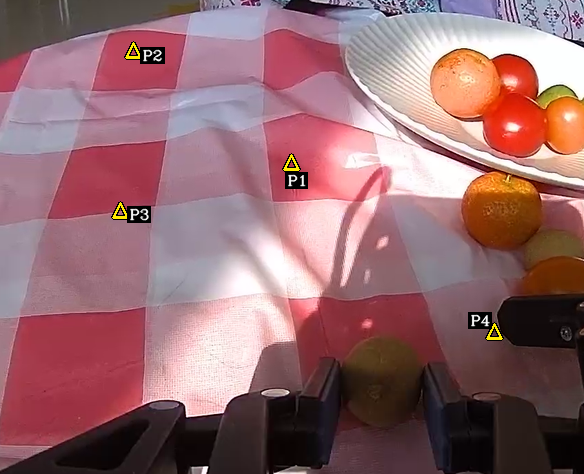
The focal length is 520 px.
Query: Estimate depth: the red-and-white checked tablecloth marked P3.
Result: approximately 22.8cm
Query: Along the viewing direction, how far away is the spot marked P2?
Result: approximately 31.9cm
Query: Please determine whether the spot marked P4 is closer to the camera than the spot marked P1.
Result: yep
